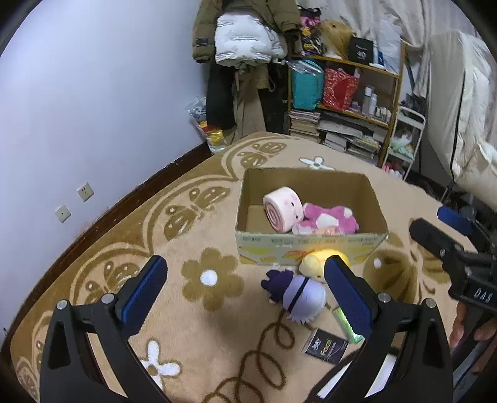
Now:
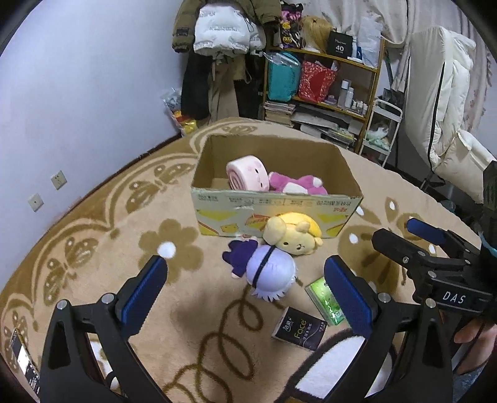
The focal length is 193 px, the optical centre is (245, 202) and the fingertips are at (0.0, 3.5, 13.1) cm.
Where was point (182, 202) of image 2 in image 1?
[220, 230]
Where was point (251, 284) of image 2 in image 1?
[287, 309]
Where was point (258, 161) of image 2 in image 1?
[294, 193]
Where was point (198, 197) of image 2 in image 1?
[242, 239]
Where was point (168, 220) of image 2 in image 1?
[208, 249]
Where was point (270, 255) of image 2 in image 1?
[304, 285]
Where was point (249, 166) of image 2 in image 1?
[286, 199]
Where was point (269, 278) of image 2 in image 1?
[303, 305]
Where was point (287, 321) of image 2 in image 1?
[316, 340]
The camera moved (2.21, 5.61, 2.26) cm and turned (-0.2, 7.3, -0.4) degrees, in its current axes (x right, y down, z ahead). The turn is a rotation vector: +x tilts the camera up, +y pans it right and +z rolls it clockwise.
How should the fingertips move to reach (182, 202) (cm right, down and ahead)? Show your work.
Same point in image 1: (220, 230)
Lens distortion: small
With the camera's turn undone = (220, 230) rotated by (0.2, -7.3, 0.4) degrees = (194, 230)
Shift in y = 230 − 202 = 28 px
Pixels from centre = 230 − 202 = 28 px
Depth = (focal length × move down − pixels from centre × move ahead) / shift = (193 × 5.61 − 28 × 2.26) / 28 = (1082.73 − 63.28) / 28 = 1019.45 / 28 = 36.4 cm
Right of the camera ≈ -12.4 cm
Down from the camera ≈ -0.1 cm
From the fingertips = (right, down, depth) − fingertips = (-12.4, -0.1, 36.4) − (0.0, 3.5, 13.1) = (-12.4, -3.6, 23.3) cm
Between the fingers? no
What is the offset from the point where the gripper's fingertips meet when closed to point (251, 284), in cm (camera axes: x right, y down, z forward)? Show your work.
Same point in image 1: (287, 309)
Lens distortion: too large to triangulate
Estimated depth ≈ 25.2 cm
Right of the camera ≈ 0.9 cm
Down from the camera ≈ 11.5 cm
From the fingertips = (right, down, depth) − fingertips = (0.9, 11.5, 25.2) − (0.0, 3.5, 13.1) = (0.9, 8.0, 12.1) cm
Between the fingers? no
